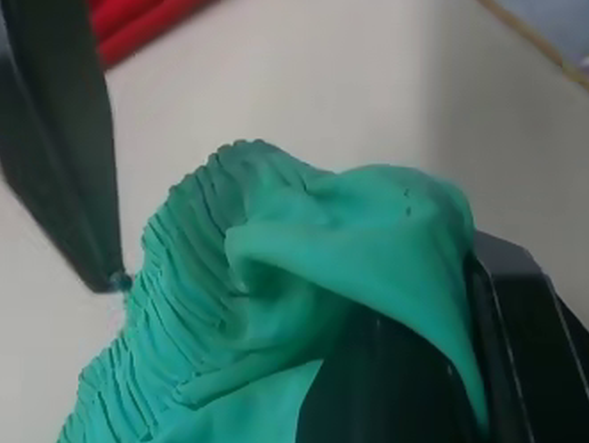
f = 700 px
please estimate depth for point <470, 107>
Answer in a sentence.
The distance between the lens and point <470, 107> is 19.3 centimetres.

Determine whether point <369, 61> or point <321, 178> is closer to the camera. Answer in a sentence.
Between point <369, 61> and point <321, 178>, the one closer to the camera is point <321, 178>.

Depth estimate for point <210, 436>, please. Answer in a sentence.
Seen from the camera, point <210, 436> lies at a depth of 9.5 centimetres.

Give me the range from the camera to point <56, 233>. Answer in a sentence.
In this image, the depth of point <56, 233> is roughly 9.0 centimetres.

What depth does the camera see point <98, 104> at? Answer in a sentence.
Point <98, 104> sits 9.8 centimetres from the camera.

Find the depth of point <241, 159>. Answer in a sentence.
Point <241, 159> has a depth from the camera of 10.7 centimetres.

